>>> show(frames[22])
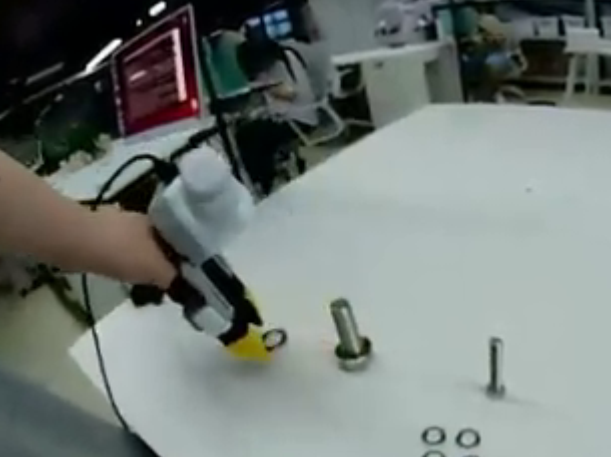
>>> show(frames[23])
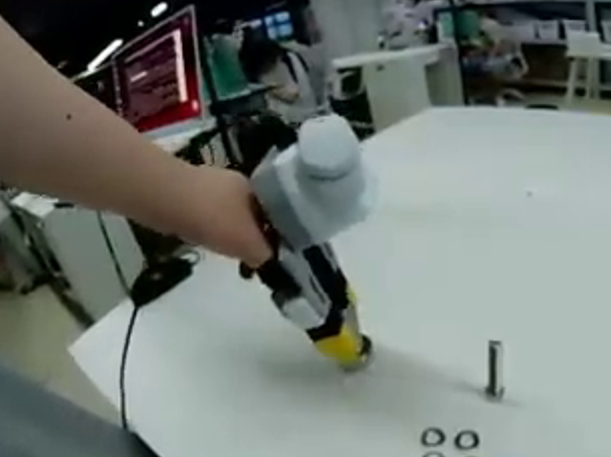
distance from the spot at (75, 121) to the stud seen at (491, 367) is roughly 340 mm
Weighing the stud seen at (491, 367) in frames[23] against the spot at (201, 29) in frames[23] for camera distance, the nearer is the stud seen at (491, 367) in frames[23].
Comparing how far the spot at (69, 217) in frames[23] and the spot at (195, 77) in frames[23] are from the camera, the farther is the spot at (69, 217) in frames[23].
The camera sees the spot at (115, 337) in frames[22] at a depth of 563 mm.
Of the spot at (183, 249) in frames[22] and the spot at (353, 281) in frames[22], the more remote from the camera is the spot at (353, 281) in frames[22].
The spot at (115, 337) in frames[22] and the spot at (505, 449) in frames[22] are 528 mm apart.
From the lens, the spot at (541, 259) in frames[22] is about 437 mm away.
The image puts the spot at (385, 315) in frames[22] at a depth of 434 mm.
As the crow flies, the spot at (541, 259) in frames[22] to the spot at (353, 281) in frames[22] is 228 mm.
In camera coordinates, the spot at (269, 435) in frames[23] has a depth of 333 mm.
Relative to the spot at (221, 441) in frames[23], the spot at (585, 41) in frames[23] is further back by 1885 mm.
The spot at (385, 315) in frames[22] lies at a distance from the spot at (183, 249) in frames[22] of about 222 mm.
